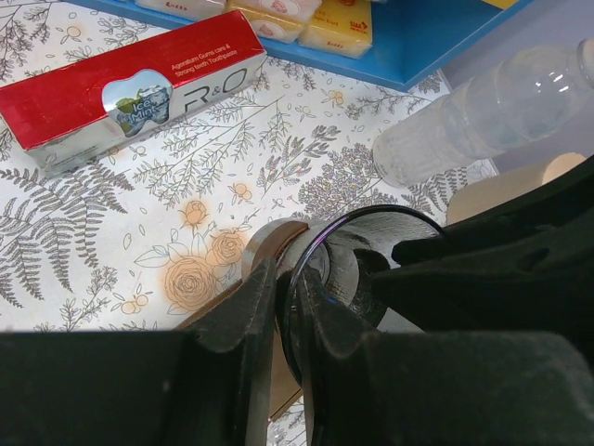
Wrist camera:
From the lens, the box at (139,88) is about 24.9 centimetres away.
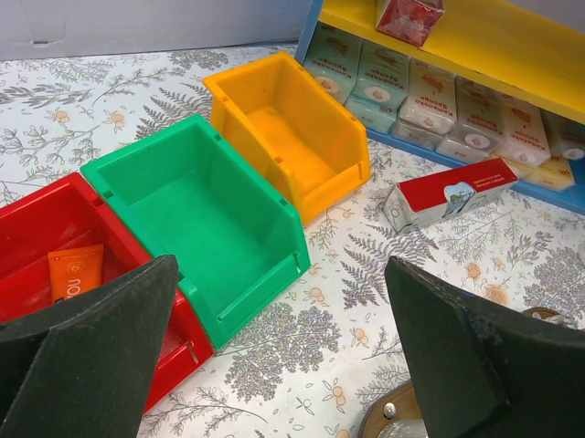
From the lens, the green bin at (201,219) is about 37.5 centimetres away.
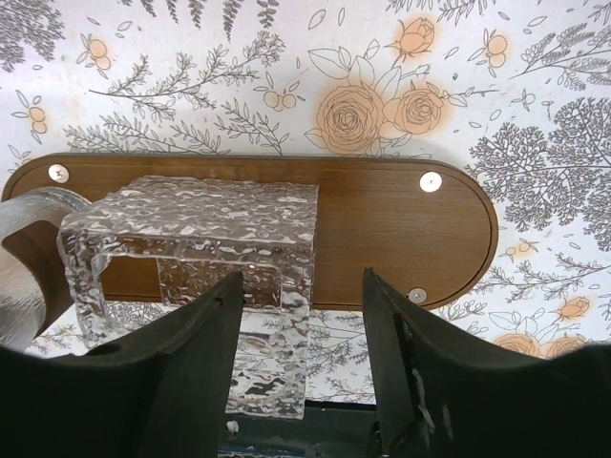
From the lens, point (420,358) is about 7.5 centimetres away.
